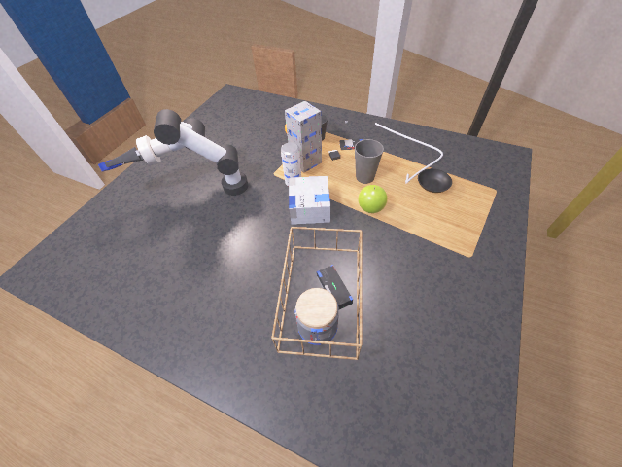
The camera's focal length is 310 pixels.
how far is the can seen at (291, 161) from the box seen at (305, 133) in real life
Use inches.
roughly 3.8in
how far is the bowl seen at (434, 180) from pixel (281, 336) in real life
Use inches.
roughly 25.8in
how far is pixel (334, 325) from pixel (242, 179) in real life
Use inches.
roughly 21.4in
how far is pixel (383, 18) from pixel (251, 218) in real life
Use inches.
roughly 67.2in
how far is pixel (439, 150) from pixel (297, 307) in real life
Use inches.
roughly 29.8in
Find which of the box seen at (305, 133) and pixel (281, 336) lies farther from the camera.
the box seen at (305, 133)
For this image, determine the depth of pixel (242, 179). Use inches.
roughly 37.9in
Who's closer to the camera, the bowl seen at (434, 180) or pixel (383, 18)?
the bowl seen at (434, 180)
